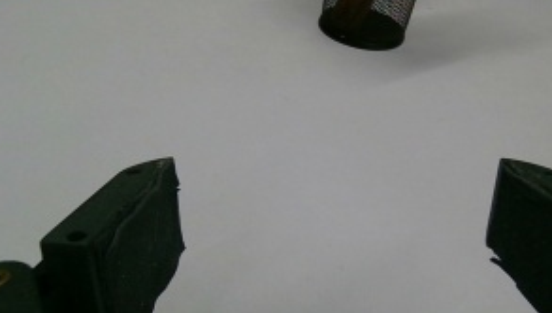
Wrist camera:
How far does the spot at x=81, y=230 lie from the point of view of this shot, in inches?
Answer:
2.8 in.
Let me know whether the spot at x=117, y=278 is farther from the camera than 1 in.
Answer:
Yes.
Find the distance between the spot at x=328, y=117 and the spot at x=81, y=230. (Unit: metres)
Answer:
0.224 m.
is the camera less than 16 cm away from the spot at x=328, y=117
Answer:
No.
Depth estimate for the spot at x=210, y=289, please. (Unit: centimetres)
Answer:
17.5 cm.
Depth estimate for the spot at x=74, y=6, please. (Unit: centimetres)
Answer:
36.6 cm.
